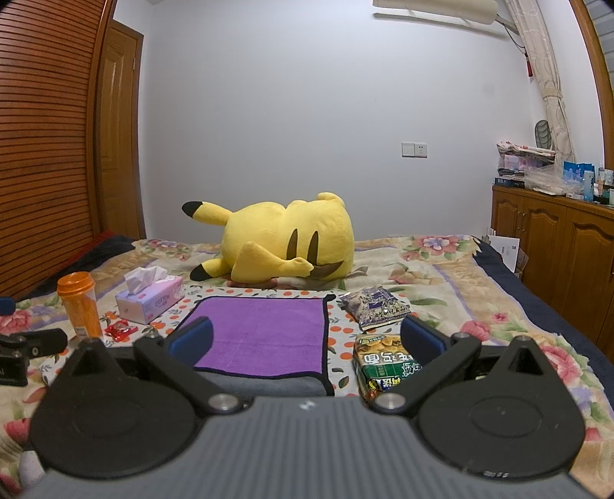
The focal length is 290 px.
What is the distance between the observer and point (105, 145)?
4.760 feet

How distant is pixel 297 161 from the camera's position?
176.9 cm

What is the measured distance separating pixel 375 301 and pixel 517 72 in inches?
85.48

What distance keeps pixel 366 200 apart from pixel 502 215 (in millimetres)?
938

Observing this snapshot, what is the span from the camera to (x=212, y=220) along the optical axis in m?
0.81

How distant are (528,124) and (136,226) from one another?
3038mm

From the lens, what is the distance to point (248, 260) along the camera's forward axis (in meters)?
0.71

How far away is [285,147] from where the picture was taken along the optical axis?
5.754ft

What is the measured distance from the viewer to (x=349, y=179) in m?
1.76

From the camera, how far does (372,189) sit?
5.794ft

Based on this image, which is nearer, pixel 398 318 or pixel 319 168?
pixel 398 318

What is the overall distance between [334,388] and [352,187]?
61.40 inches

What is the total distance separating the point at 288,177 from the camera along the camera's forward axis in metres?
1.81

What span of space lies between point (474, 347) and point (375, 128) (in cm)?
181.9

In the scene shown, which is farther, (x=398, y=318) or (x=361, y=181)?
(x=361, y=181)

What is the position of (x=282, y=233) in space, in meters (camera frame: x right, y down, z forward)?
(-0.071, -0.051, 0.780)

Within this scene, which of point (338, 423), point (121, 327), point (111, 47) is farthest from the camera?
point (111, 47)

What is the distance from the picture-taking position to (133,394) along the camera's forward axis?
0.167ft

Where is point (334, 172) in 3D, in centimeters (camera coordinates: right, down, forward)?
(16.8, -51.2, 176.3)

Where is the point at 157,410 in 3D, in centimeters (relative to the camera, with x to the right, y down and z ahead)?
(-3.2, 3.4, 4.7)

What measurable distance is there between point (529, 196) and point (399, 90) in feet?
3.41

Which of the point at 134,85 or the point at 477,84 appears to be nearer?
the point at 477,84

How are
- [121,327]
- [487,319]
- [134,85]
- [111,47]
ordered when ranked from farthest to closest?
[134,85], [111,47], [487,319], [121,327]
